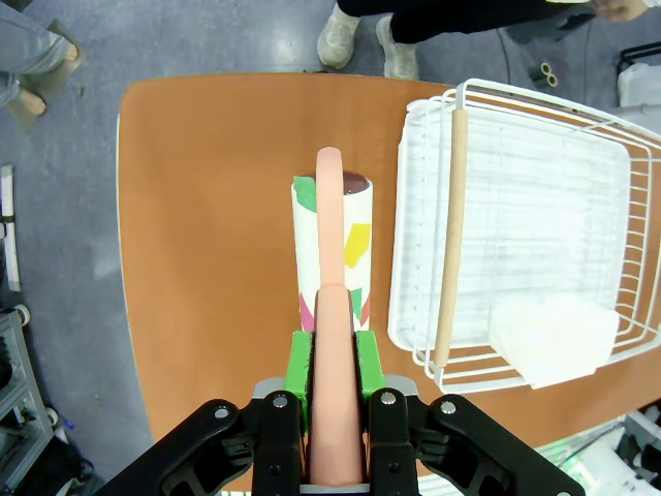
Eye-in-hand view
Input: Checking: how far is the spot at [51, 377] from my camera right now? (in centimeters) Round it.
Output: 118
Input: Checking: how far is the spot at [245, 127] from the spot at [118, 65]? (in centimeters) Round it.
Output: 105
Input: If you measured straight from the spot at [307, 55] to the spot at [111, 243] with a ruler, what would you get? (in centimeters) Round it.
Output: 93
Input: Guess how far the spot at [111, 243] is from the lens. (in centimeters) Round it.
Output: 115
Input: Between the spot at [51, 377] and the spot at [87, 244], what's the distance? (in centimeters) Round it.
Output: 62
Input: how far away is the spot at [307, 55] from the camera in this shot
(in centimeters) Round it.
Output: 115
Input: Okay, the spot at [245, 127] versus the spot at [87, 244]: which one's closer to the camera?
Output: spot at [245, 127]
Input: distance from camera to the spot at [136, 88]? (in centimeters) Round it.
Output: 38
